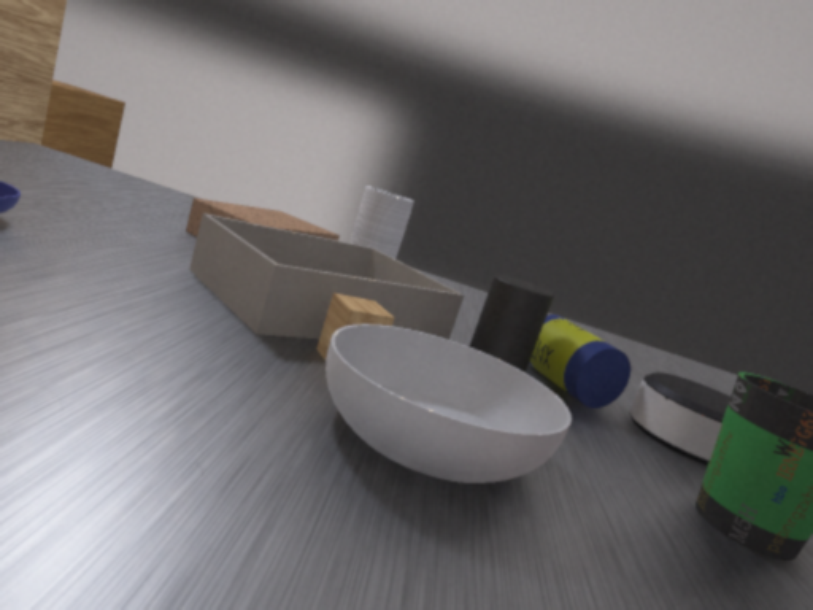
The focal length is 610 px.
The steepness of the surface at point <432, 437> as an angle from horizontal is 80°.
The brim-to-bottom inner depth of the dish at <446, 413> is 0.030m.
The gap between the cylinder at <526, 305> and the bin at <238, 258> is 0.016m.
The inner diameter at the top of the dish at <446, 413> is 0.114m.
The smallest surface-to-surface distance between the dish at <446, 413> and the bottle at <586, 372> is 0.101m.
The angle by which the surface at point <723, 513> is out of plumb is 6°.
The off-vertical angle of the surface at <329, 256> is 0°.
